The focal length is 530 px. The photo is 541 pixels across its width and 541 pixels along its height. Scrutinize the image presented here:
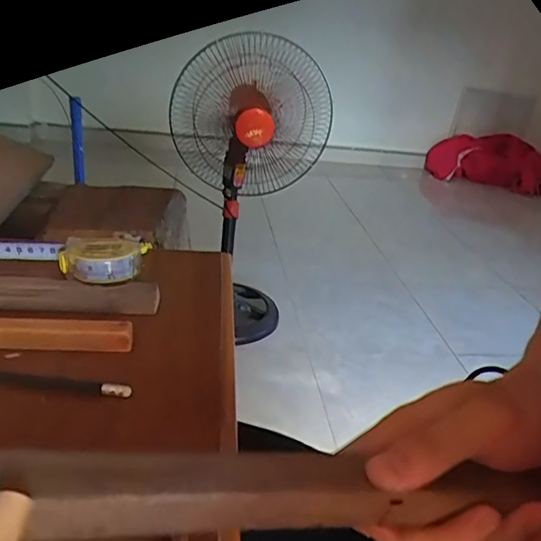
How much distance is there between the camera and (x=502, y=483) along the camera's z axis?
0.24 meters

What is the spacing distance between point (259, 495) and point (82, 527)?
0.226 ft

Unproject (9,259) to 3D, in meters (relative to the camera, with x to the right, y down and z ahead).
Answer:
(-0.252, -0.011, 0.512)

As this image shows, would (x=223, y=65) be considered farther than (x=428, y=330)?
No

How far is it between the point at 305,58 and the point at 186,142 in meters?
0.37

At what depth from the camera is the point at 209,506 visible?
0.695 feet

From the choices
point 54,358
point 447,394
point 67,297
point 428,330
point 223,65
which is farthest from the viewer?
point 428,330

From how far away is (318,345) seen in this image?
1.61 meters

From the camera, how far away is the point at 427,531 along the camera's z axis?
23.8 centimetres

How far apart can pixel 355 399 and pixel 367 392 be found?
0.202 ft

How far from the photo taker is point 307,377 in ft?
4.95

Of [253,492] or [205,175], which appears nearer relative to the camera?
[253,492]

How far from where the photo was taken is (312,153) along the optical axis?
1.39m

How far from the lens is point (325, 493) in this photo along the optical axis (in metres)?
0.22

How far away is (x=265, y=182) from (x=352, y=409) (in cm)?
64.7

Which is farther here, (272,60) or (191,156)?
(191,156)

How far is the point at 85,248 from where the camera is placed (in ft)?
1.57

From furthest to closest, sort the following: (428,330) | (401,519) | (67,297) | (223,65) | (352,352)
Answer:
(428,330)
(352,352)
(223,65)
(67,297)
(401,519)

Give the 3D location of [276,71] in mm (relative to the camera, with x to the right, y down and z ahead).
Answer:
(14, -485, 1289)

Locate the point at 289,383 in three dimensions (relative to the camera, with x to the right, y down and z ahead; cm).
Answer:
(5.3, 31.7, 148.4)

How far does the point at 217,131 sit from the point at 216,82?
9.63 inches

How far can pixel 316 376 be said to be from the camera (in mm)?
1485

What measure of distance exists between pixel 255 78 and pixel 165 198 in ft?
1.34
